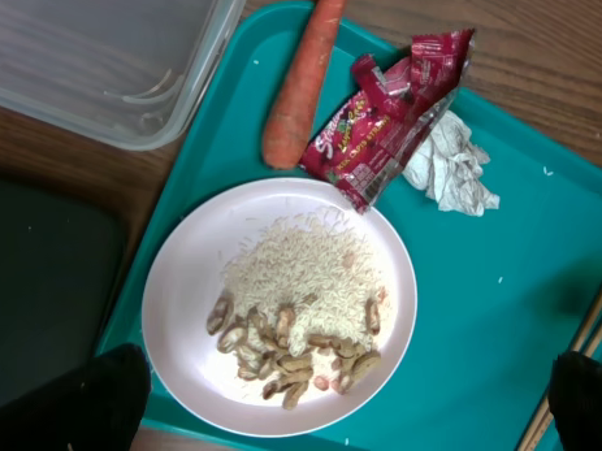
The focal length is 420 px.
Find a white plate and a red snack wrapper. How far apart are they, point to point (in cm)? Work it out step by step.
White plate: pixel (229, 219), depth ~ 28.0 cm
Red snack wrapper: pixel (356, 156), depth ~ 28.5 cm
Difference across the image ~ 9.4 cm
Depth difference = 28.5 - 28.0 = 0.5 cm
Distance = sqrt(difference across the image**2 + depth difference**2) = sqrt(9.4**2 + 0.5**2) = 9.4 cm
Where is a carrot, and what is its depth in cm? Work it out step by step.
Pixel: (287, 130)
Edge pixels: (289, 69), (322, 78)
Apparent size = sqrt((322 - 289)**2 + (78 - 69)**2) = 34 px
Physical size ~ 2.1 cm
Depth = focal length * physical size / apparent size = 420 * 2.1 / 34 = 25.9 cm
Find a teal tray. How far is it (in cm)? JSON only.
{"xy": [455, 403], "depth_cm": 35.9}
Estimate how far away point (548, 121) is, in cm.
34.0
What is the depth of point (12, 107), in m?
0.240
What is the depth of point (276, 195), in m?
0.282
